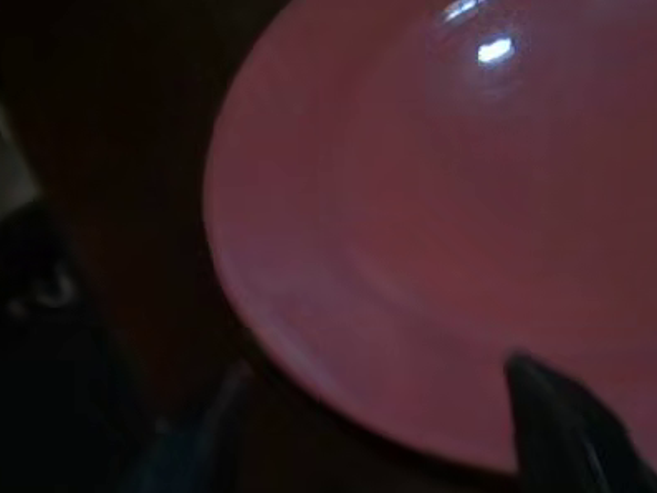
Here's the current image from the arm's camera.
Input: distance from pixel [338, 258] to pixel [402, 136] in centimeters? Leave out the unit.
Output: 4.5
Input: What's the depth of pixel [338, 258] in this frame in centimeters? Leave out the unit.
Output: 17.8
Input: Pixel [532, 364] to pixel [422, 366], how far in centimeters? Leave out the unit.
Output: 4.8
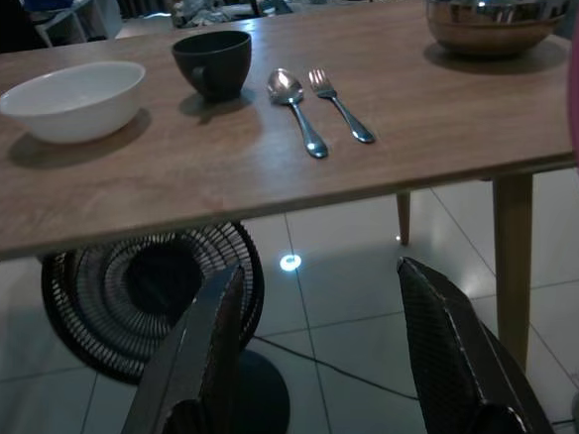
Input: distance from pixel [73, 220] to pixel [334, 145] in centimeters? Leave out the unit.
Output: 24.6
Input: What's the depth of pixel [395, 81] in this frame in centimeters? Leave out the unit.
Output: 52.0
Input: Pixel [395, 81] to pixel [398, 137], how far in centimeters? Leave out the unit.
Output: 14.7
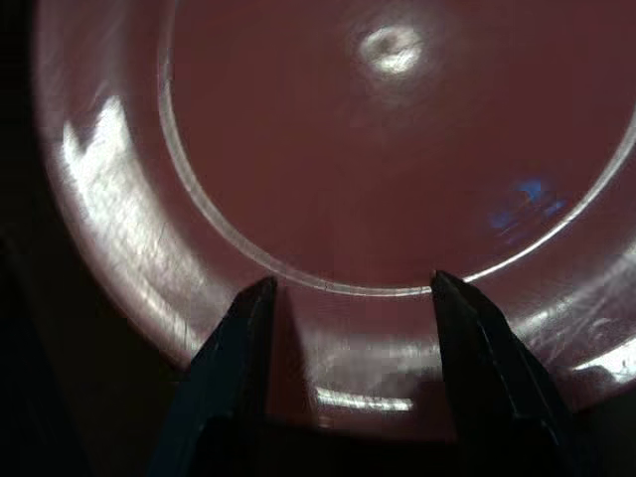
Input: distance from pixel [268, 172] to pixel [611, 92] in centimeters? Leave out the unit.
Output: 9.9
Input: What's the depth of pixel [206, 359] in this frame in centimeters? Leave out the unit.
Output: 7.6
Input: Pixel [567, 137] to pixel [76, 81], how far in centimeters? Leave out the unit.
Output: 14.9
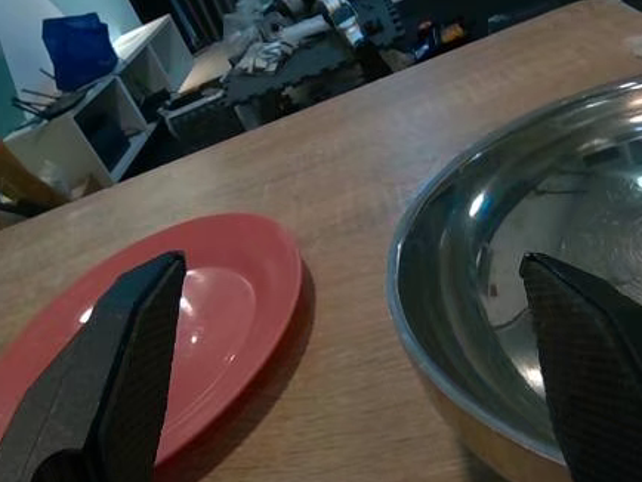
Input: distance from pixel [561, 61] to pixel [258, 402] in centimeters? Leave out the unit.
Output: 30.0
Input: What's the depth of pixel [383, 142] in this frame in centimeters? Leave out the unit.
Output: 41.2
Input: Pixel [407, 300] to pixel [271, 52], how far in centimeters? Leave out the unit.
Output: 159.8
